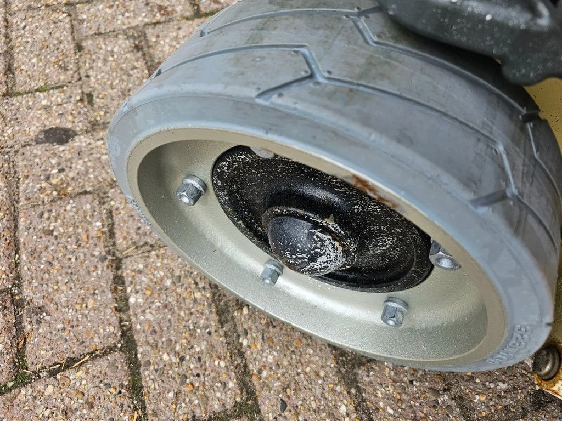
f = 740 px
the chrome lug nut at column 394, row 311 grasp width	2 centimetres.
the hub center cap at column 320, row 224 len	16 centimetres.
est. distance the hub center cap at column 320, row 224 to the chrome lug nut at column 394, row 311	10 centimetres.
